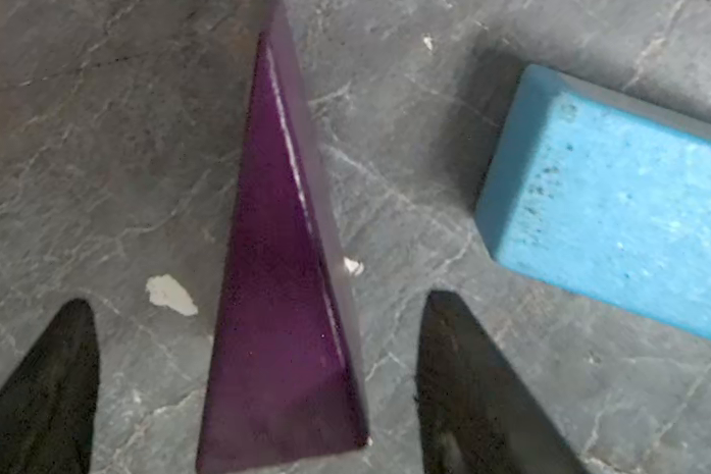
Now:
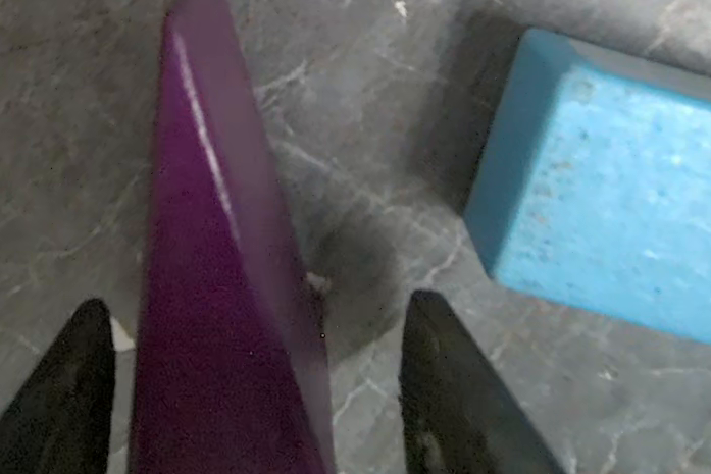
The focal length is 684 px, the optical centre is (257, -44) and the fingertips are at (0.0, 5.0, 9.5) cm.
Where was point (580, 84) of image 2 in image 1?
[567, 106]
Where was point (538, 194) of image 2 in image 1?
[532, 192]
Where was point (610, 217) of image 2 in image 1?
[589, 214]
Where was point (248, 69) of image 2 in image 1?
[305, 85]
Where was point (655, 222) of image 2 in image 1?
[625, 220]
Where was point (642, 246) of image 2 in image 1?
[614, 239]
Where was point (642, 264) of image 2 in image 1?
[614, 254]
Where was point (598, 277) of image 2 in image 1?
[579, 262]
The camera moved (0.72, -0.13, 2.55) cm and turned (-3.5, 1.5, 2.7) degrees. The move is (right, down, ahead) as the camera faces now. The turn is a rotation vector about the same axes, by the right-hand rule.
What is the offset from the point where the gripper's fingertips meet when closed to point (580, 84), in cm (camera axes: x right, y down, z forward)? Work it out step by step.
Same point in image 1: (567, 106)
Lens distortion: small, but non-square pixels can throw off triangulation
Depth ≈ 7.9 cm
Right of the camera = (x − centre x) × depth ÷ focal length = (580 − 257) × 7.9 ÷ 684 = 3.7 cm
Down from the camera = (y − centre y) × depth ÷ focal length = (84 − (-44)) × 7.9 ÷ 684 = 1.5 cm
Offset = (right, down, depth) − fingertips = (3.7, 1.5, 7.9) − (0.0, 5.0, 9.5) = (3.7, -3.5, -1.6) cm
Between the fingers? no
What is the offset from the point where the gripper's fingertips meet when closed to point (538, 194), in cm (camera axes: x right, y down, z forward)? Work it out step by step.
Same point in image 1: (532, 192)
Lens distortion: small
Corrected for the turn = (532, 192) rotated by (3.5, -1.5, -2.7) degrees = (516, 132)
Shift in y = 132 − 194 = -62 px
Pixels from centre = 132 − (-44) = 176 px
Depth = (focal length × move down − pixels from centre × move ahead) ÷ shift = (684 × (-0.13) − 176 × 2.55) ÷ (-62) = (-88.92 − 448.8) ÷ (-62) = -537.72 ÷ (-62) = 8.7 cm
Right of the camera ≈ 3.6 cm
Down from the camera ≈ 2.8 cm
Offset = (right, down, depth) − fingertips = (3.6, 2.8, 8.7) − (0.0, 5.0, 9.5) = (3.6, -2.2, -0.8) cm
Between the fingers? no
